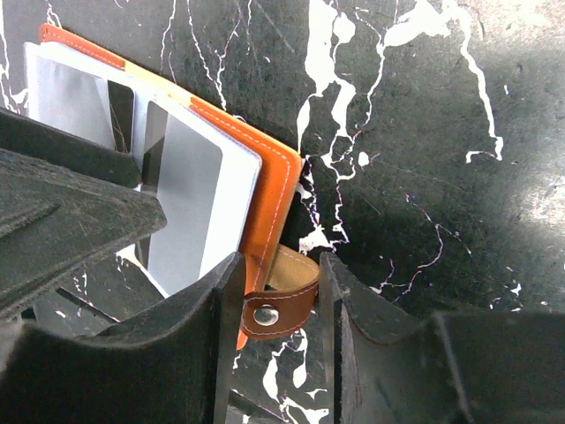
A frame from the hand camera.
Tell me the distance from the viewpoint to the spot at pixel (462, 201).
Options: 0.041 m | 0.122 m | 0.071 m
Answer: 0.122 m
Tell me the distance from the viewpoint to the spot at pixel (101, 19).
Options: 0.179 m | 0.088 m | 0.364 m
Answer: 0.179 m
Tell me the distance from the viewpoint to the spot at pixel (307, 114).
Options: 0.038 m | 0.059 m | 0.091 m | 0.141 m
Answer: 0.141 m
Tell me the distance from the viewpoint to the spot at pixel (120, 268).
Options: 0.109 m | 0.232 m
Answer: 0.232 m
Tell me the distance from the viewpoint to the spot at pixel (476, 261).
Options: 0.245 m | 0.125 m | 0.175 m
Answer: 0.125 m
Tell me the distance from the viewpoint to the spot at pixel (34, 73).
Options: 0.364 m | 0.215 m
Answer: 0.215 m
